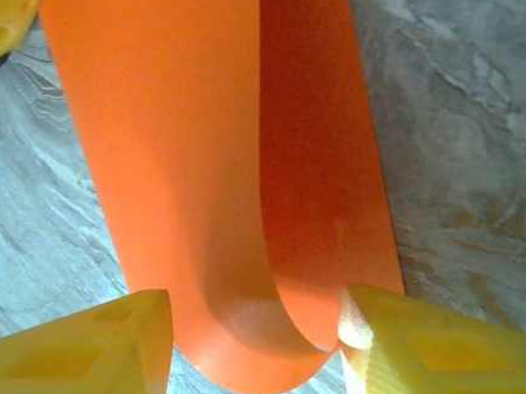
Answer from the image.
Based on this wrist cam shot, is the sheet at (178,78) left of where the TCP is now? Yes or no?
yes
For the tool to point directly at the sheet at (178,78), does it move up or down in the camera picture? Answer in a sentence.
That's a move up.
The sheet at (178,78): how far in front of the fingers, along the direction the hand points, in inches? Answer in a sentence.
That'd be 1.3 inches.
